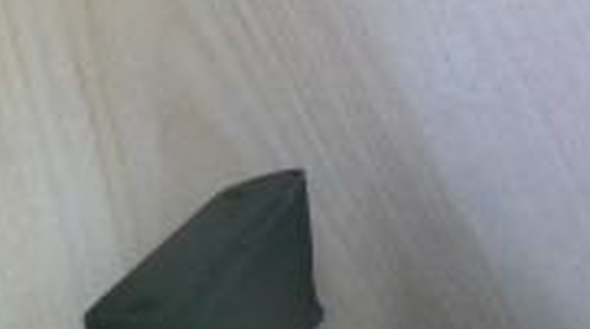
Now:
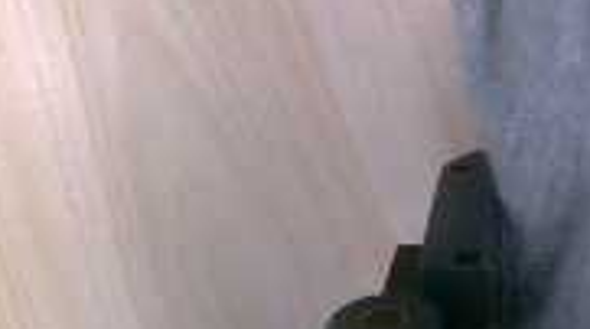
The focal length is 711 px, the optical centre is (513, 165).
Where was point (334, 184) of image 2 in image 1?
[446, 287]
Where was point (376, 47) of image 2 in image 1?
[485, 108]
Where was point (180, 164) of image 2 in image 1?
hidden
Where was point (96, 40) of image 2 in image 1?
[129, 137]
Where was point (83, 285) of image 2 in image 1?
out of view
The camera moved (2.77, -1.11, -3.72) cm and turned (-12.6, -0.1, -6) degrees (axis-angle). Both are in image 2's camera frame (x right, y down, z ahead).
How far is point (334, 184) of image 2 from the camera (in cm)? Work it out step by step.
Same point in image 1: (446, 287)
Lens distortion: small
Without the rotation = (446, 287) rotated by (12.6, 0.1, 6) degrees = (444, 122)
Disparity in x = 444 - 334 = 110 px
Pixels from centre = 444 - 513 = -69 px
Depth = (focal length · move right - pixels from centre · move ahead) / disparity = (711 · 2.77 - (-69) · (-3.72)) / 110 = (1969.47 - 256.68) / 110 = 1712.79 / 110 = 15.6 cm
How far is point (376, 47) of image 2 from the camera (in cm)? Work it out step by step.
Same point in image 1: (485, 108)
Lens distortion: small
Without the rotation = (485, 108) rotated by (12.6, 0.1, 6) degrees = (500, -57)
Disparity in x = 500 - 376 = 124 px
Pixels from centre = 500 - 513 = -13 px
Depth = (focal length · move right - pixels from centre · move ahead) / disparity = (711 · 2.77 - (-13) · (-3.72)) / 124 = (1969.47 - 48.36) / 124 = 1921.11 / 124 = 15.5 cm
